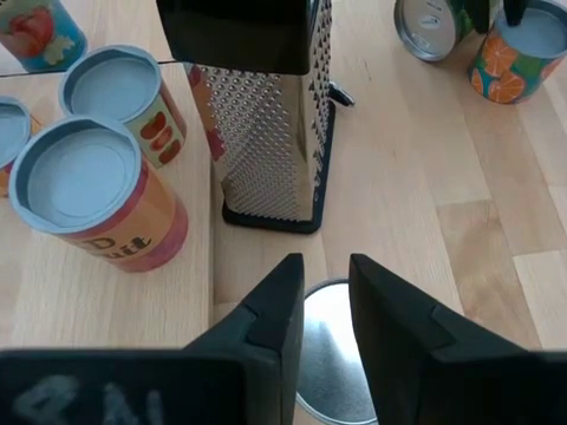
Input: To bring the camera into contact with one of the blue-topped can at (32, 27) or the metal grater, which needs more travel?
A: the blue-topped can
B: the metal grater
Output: A
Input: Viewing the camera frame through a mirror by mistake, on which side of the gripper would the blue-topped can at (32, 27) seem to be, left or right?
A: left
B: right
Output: B
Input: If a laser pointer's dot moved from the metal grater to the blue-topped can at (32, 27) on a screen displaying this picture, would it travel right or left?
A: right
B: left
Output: B
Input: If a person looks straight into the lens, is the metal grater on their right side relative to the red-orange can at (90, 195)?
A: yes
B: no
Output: B
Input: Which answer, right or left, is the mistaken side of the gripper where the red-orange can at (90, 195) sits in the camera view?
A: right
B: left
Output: A
